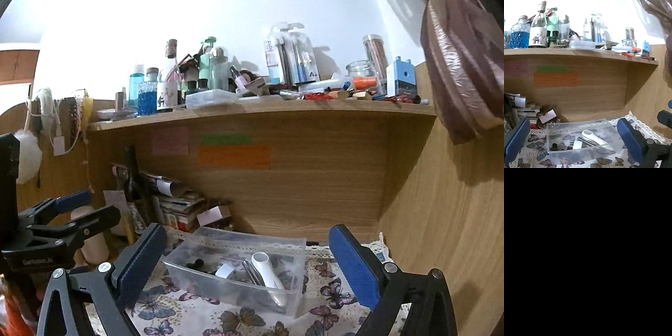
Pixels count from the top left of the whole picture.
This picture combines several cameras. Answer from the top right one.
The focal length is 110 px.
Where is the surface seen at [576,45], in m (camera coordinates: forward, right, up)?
(0.241, -0.025, 0.092)

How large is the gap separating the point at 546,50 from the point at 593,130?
41.0cm

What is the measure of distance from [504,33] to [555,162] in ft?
1.78

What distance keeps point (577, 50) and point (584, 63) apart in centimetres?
24.1

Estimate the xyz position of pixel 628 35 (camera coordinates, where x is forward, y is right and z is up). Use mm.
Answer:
(507, 227, 268)

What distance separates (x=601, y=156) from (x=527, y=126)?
31.6cm

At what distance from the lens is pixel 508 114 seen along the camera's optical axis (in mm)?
247

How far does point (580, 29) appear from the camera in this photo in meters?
0.48

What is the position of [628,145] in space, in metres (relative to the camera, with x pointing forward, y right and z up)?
(0.080, 0.040, -0.055)

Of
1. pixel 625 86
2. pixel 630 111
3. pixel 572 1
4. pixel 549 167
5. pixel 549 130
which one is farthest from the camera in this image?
pixel 625 86

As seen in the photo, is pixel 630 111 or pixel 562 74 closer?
pixel 562 74

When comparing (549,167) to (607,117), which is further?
(607,117)

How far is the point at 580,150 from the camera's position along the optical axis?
0.26 metres

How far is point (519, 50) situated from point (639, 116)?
609mm

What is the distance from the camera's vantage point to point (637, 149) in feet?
0.21

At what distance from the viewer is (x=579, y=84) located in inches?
20.28

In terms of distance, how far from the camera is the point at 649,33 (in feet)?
1.56

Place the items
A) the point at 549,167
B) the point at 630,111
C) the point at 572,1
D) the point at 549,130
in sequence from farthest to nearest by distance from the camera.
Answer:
the point at 630,111 > the point at 572,1 > the point at 549,130 > the point at 549,167

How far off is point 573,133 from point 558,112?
0.14m

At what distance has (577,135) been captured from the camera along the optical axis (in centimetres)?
42.3

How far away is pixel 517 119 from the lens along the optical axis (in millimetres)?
305

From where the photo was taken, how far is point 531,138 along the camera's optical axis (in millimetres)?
335

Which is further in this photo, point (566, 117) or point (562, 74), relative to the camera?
point (566, 117)
